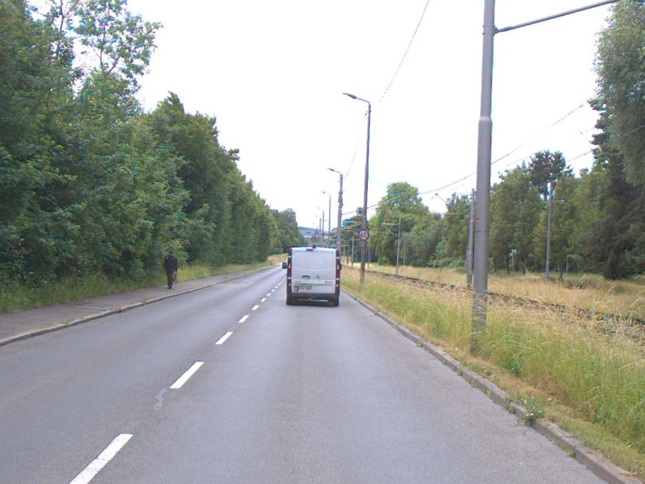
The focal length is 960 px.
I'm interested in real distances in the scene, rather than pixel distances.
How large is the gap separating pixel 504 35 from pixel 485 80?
0.77 m

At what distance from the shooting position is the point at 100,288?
32.2 m

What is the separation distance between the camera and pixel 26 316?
22.0 metres

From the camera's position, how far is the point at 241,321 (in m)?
22.7

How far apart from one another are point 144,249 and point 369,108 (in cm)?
1389

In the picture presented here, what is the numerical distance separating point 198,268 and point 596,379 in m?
56.1

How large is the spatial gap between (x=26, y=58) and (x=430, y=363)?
60.7 ft

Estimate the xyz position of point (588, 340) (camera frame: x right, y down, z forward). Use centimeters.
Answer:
(265, 93, 948)

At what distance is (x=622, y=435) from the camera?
312 inches

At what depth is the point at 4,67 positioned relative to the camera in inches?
934

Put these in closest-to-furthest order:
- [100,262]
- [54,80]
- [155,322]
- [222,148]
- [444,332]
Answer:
[444,332] → [155,322] → [54,80] → [100,262] → [222,148]

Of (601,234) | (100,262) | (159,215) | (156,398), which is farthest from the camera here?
(601,234)

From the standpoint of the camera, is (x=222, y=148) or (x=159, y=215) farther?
(x=222, y=148)

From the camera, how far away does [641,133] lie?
156 ft

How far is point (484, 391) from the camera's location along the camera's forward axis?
11192mm

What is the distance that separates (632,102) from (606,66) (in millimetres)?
3612

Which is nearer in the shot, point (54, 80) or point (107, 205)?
point (54, 80)

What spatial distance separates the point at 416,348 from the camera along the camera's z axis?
55.2 ft

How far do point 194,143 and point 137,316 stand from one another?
49802 mm

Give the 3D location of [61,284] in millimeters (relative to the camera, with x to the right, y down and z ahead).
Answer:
(-7214, 1118, 26539)

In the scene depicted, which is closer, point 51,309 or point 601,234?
point 51,309

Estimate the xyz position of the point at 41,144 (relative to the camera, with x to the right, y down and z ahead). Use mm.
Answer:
(-7982, -2634, 27260)

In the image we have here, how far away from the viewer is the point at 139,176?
3614 cm
